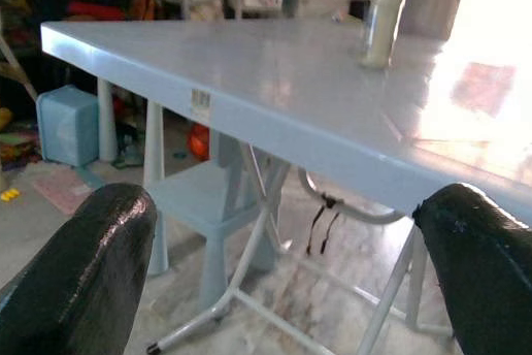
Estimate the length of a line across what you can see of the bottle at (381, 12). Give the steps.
Real size ≈ 4.0 cm
Endpoints: (369, 10), (399, 16)
Size in pixels = √((399 − 369)² + (16 − 10)²) = 31 px
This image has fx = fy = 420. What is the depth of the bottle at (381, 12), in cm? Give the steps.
Distance = focal length × real size ÷ size in pixels = 420 × 4.0 ÷ 31 = 54.2 cm
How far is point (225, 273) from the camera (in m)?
1.057
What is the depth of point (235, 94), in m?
0.420
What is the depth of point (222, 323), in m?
1.097
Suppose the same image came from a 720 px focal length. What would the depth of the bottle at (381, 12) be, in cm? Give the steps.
Distance = focal length × real size ÷ size in pixels = 720 × 4.0 ÷ 31 = 92.9 cm
